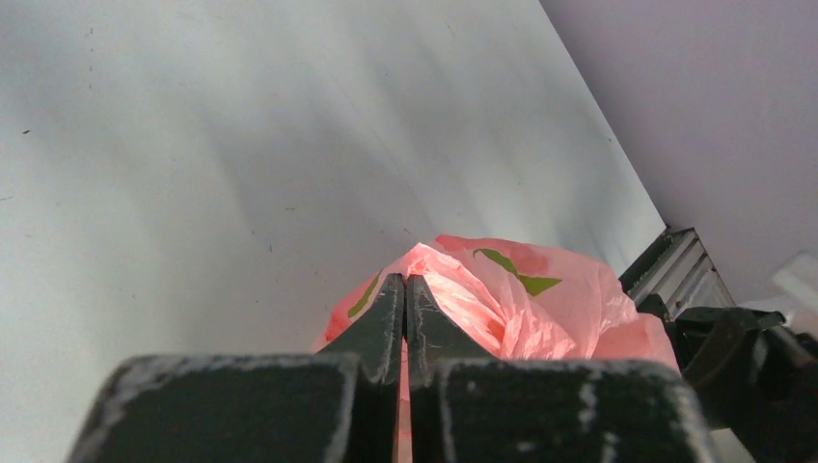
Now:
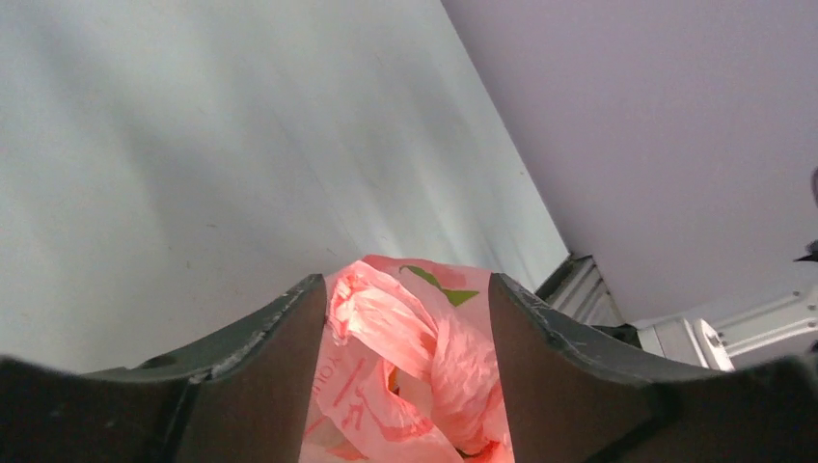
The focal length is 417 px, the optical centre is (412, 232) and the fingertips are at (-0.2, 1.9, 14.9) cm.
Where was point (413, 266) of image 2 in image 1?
[488, 249]
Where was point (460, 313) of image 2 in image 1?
[538, 305]
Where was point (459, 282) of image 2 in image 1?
[540, 267]
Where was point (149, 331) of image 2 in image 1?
[238, 311]
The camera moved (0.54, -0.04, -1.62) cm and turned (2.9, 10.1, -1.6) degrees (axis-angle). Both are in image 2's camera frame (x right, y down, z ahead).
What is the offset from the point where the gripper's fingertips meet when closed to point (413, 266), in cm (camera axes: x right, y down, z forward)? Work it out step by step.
Same point in image 1: (488, 249)
Lens distortion: small
With the camera's turn undone = (488, 249) rotated by (-2.9, -10.1, 1.6) degrees = (413, 271)
Parallax in y = 271 − 266 = 5 px, too small to triangulate
Estimated depth ≈ 23.5 cm
Right of the camera = (x − centre x) × depth / focal length = (413 − 412) × 23.5 / 417 = 0.1 cm
Down from the camera = (y − centre y) × depth / focal length = (266 − 232) × 23.5 / 417 = 1.9 cm
Offset = (right, down, depth) − fingertips = (0.1, 1.9, 23.5) − (-0.2, 1.9, 14.9) = (0.3, 0.0, 8.6) cm
Between the fingers? no
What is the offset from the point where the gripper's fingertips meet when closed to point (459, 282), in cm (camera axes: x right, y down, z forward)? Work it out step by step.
Same point in image 1: (540, 267)
Lens distortion: small
With the camera's turn undone = (540, 267) rotated by (-2.9, -10.1, 1.6) degrees = (462, 289)
Parallax in y = 289 − 282 = 7 px, too small to triangulate
Estimated depth ≈ 24.0 cm
Right of the camera = (x − centre x) × depth / focal length = (459 − 412) × 24.0 / 417 = 2.7 cm
Down from the camera = (y − centre y) × depth / focal length = (282 − 232) × 24.0 / 417 = 2.9 cm
Offset = (right, down, depth) − fingertips = (2.7, 2.9, 24.0) − (-0.2, 1.9, 14.9) = (2.9, 1.0, 9.1) cm
Between the fingers? no
